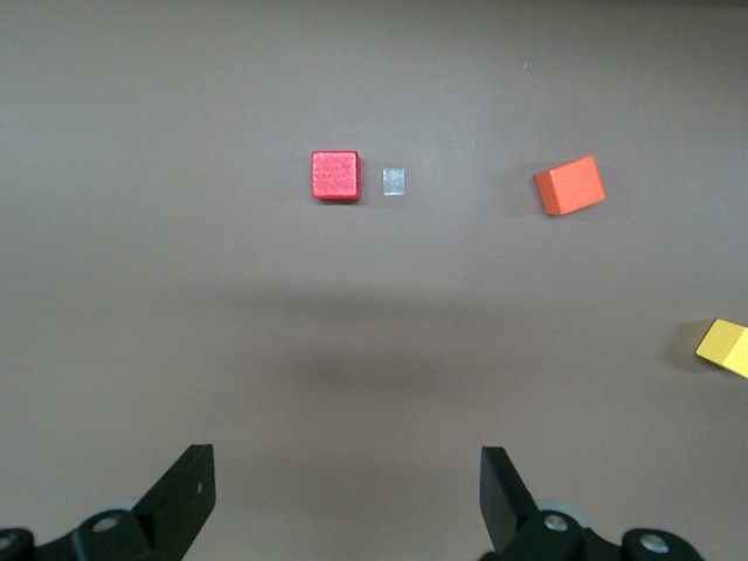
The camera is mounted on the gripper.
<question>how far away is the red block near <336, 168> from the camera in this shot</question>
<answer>approximately 19.2 in</answer>
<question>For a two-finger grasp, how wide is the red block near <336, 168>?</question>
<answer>approximately 2.1 in</answer>
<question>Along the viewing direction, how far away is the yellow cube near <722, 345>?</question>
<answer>approximately 20.3 in</answer>
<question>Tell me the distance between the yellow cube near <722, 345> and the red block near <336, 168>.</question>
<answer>approximately 19.1 in</answer>
